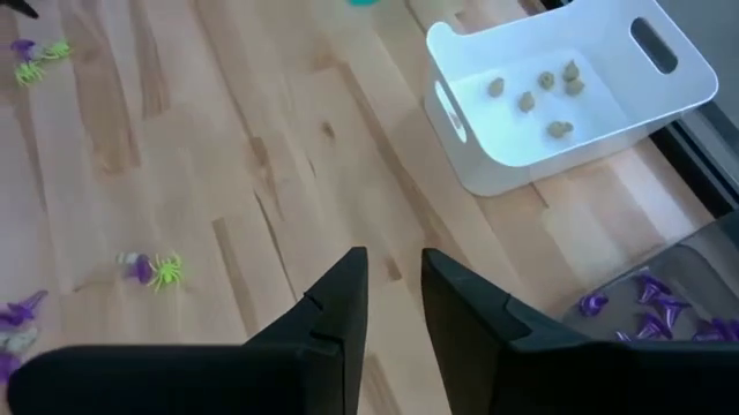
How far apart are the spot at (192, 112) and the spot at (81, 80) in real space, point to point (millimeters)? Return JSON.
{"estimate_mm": 126}
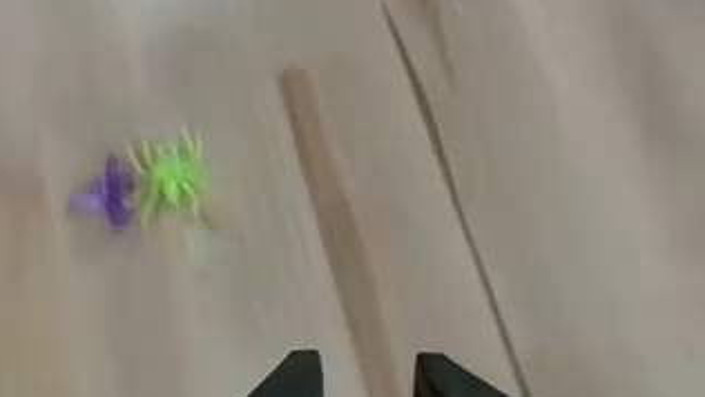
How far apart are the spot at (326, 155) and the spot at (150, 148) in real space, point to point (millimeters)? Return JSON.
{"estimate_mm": 61}
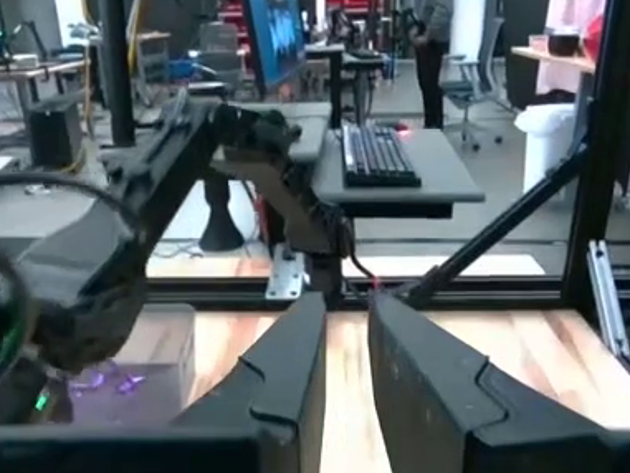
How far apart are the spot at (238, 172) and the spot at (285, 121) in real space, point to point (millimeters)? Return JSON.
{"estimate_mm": 66}
